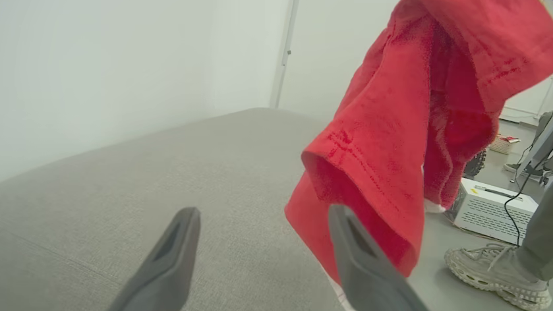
| less depth (pixel 385,197 vs pixel 198,109) | pixel 385,197 |
| depth to pixel 59,85 | 64.2 cm |
| camera-to-pixel 449,26 distance | 18.5 cm |
| pixel 501,306 depth value | 86.7 cm |
| depth to pixel 470,226 | 125.0 cm |
| estimated depth of pixel 295,79 | 162.3 cm |
